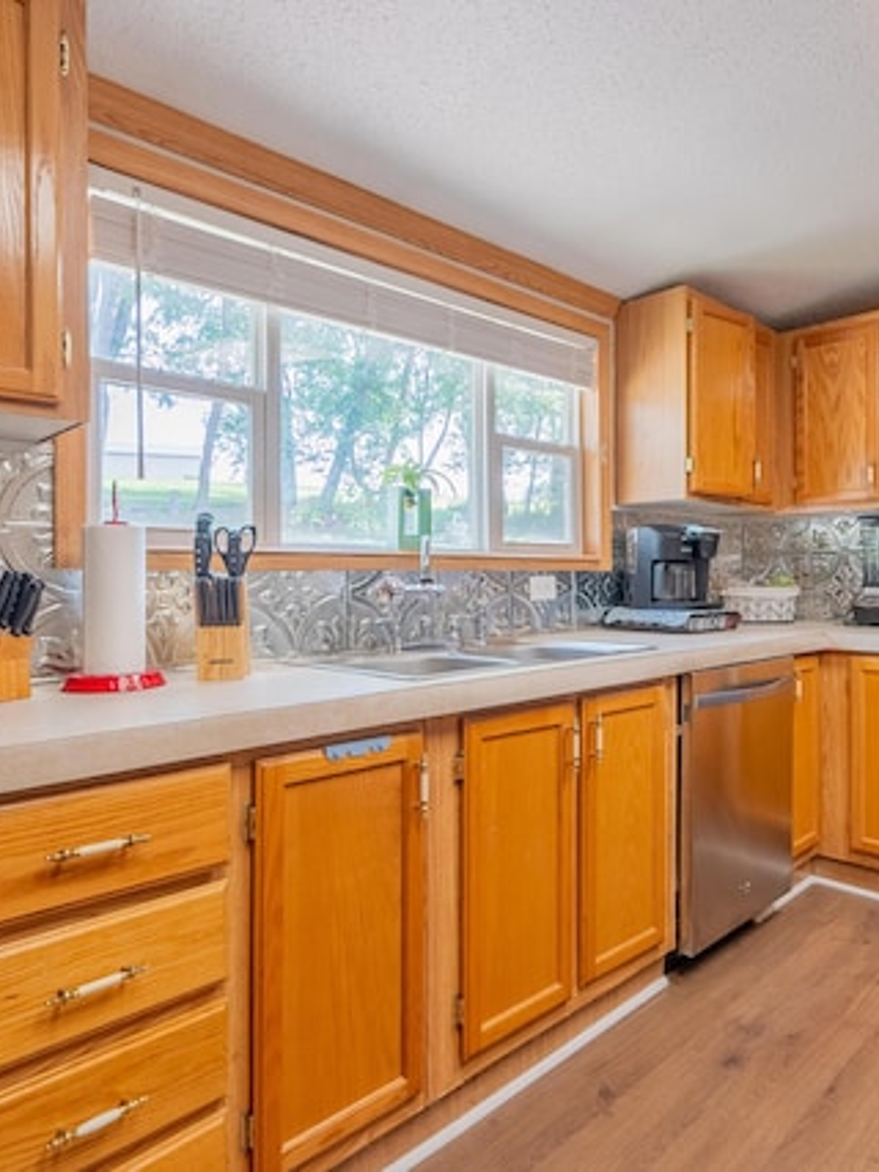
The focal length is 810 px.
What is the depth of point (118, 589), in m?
1.519
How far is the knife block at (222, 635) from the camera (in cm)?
163.1
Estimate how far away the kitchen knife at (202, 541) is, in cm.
166.4
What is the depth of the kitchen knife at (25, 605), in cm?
141.3
